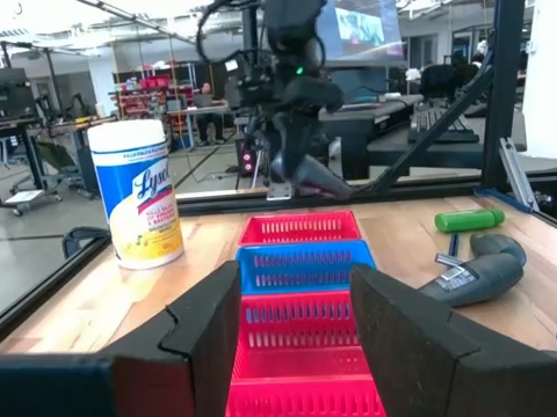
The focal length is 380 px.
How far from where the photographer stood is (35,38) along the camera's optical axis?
3846 millimetres

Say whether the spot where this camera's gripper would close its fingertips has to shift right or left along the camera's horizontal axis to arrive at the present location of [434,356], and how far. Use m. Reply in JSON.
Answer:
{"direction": "right", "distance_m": 0.022}

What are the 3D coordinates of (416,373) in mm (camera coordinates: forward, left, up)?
(71, -26, -31)

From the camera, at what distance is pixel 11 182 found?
3.784 meters

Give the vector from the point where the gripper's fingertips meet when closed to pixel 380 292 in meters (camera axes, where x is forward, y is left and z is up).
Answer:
(-0.023, -0.018, 0.001)

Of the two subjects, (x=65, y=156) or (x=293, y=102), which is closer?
(x=293, y=102)

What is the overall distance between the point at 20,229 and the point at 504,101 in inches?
130.25

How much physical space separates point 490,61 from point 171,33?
3987mm

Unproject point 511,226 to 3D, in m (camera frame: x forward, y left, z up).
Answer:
(0.504, -0.305, -0.024)

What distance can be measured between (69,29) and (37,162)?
1.527 m

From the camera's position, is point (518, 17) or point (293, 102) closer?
point (293, 102)

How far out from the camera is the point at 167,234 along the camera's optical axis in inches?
19.24

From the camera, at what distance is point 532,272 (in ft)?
1.283

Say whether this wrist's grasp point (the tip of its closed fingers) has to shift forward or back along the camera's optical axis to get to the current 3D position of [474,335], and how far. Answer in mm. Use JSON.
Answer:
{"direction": "back", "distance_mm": 44}

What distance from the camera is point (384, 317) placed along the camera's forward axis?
0.083 metres

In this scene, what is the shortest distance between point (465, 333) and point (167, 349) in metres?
0.051

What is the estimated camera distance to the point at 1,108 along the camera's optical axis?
10.644ft

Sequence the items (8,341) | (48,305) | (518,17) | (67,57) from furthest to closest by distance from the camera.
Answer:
(67,57), (518,17), (48,305), (8,341)

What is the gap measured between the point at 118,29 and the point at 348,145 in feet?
13.131

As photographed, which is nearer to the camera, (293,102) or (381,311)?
(381,311)

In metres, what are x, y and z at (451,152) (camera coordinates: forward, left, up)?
(0.786, -0.355, 0.115)

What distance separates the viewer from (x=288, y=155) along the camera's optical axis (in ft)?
1.489

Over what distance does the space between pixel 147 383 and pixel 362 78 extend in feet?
3.587

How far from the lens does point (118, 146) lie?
44.1 centimetres

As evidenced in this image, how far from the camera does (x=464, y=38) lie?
3440 mm

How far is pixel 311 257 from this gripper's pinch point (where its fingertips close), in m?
0.279

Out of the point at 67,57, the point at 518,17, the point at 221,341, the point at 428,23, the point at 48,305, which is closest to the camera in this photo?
the point at 221,341
